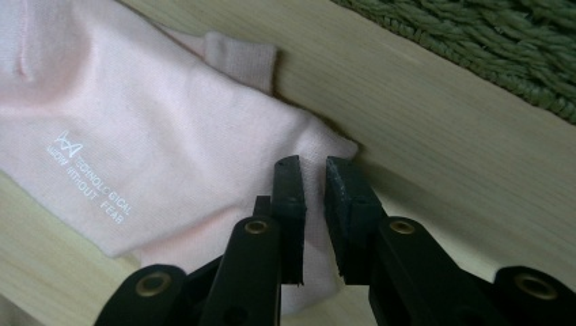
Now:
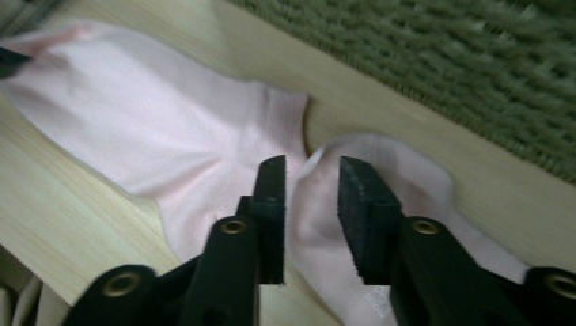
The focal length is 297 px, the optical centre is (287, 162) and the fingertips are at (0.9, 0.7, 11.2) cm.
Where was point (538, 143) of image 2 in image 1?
[559, 82]
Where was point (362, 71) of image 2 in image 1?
[339, 1]
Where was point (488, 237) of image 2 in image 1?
[489, 199]
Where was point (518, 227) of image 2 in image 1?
[525, 186]
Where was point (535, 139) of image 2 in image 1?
[556, 77]
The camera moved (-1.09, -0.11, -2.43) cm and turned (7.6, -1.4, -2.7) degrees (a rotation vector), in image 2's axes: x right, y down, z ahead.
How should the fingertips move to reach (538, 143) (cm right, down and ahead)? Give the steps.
Match in image 1: (559, 82)
Lens distortion: small
Corrected for the turn = (559, 82) rotated by (-7.6, 1.4, 2.7) degrees = (568, 135)
Disparity in x = 568 - 538 = 30 px
Pixels from centre = 568 - 287 = 281 px
Depth = (focal length * move right - pixels from centre * move ahead) / disparity = (297 * (-1.09) - 281 * (-2.43)) / 30 = (-323.73 - (-682.83)) / 30 = 359.1 / 30 = 12.0 cm
Right of the camera ≈ 10.3 cm
Down from the camera ≈ -0.8 cm
Offset = (right, down, depth) - fingertips = (10.3, -0.8, 12.0) - (0.9, 0.7, 11.2) = (9.4, -1.5, 0.8) cm
Between the fingers? no
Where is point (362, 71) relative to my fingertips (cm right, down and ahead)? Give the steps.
Match in image 1: (339, 1)
Lens distortion: small
Corrected for the turn = (339, 1) rotated by (-7.6, 1.4, 2.7) degrees = (349, 51)
Disparity in y = 51 - 71 = -20 px
Pixels from centre = 51 - 162 = -111 px
Depth = (focal length * move down - pixels from centre * move ahead) / disparity = (297 * (-0.11) - (-111) * (-2.43)) / (-20) = (-32.67 - 269.73) / (-20) = -302.4 / (-20) = 15.1 cm
Right of the camera = (x - centre x) * depth / focal length = (362 - 287) * 15.1 / 297 = 3.8 cm
Down from the camera = (y - centre y) * depth / focal length = (71 - 162) * 15.1 / 297 = -4.6 cm
Offset = (right, down, depth) - fingertips = (3.8, -4.6, 15.1) - (0.9, 0.7, 11.2) = (2.9, -5.3, 3.9) cm
Between the fingers? no
